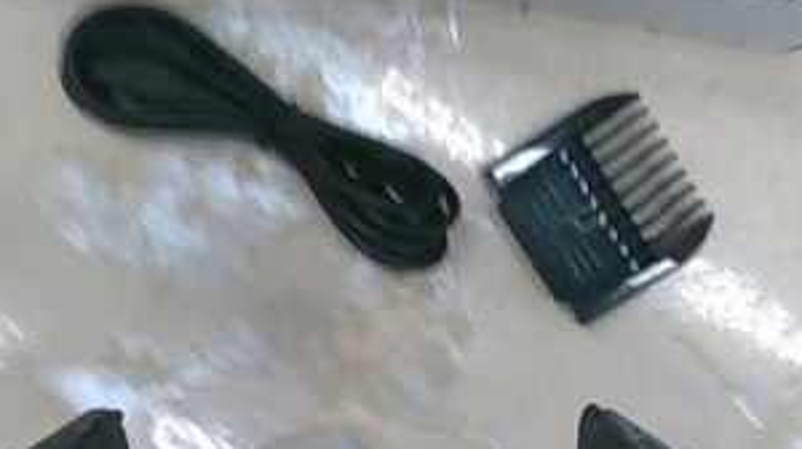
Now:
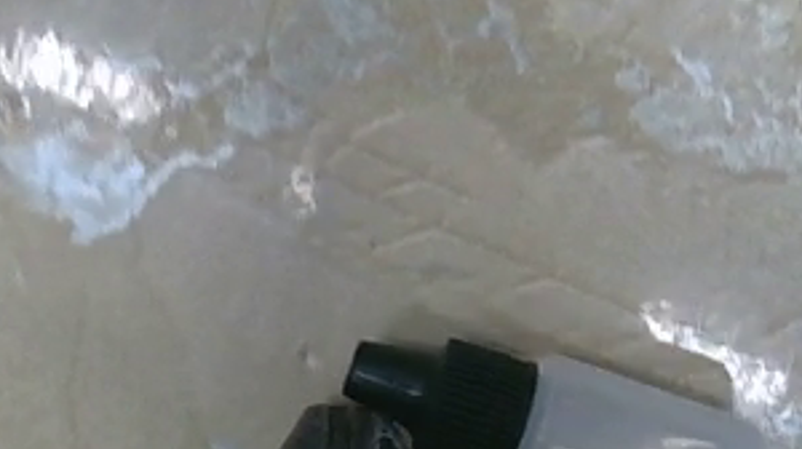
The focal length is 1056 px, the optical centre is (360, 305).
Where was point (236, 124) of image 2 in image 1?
[187, 380]
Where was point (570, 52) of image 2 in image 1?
[347, 362]
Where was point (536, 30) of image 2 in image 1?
[332, 351]
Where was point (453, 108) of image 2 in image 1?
[290, 382]
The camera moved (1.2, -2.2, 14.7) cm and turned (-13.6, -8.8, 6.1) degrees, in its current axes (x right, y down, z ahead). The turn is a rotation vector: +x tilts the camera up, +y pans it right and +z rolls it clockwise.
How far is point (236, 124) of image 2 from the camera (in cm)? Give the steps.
Same point in image 1: (187, 380)
Lens distortion: small
With the camera's turn undone = (187, 380) rotated by (13.6, 8.8, -6.1) degrees = (346, 138)
Parallax in x = 346 - 236 = 110 px
Pixels from centre = 346 - 360 = -14 px
Depth = (focal length × move right - pixels from centre × move ahead) / parallax = (1056 × 1.2 - (-14) × 14.7) / 110 = (1267.2 - (-205.8)) / 110 = 1473 / 110 = 13.4 cm
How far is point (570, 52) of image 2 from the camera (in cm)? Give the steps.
Same point in image 1: (347, 362)
Lens distortion: small
With the camera's turn undone = (347, 362) rotated by (13.6, 8.8, -6.1) degrees = (504, 101)
Parallax in x = 504 - 570 = -66 px
Pixels from centre = 504 - 360 = 144 px
Depth = (focal length × move right - pixels from centre × move ahead) / parallax = (1056 × 1.2 - 144 × 14.7) / (-66) = (1267.2 - 2116.8) / (-66) = -849.6 / (-66) = 12.9 cm
